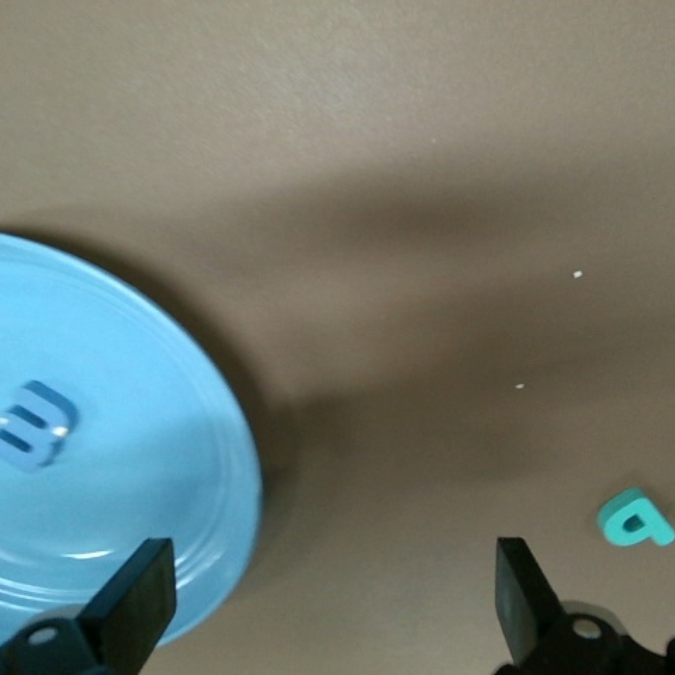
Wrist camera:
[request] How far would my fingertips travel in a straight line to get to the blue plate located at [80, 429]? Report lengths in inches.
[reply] 5.0 in
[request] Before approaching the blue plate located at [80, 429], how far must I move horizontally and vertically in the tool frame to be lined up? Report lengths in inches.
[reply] 4.3 in to the left and 0.8 in up
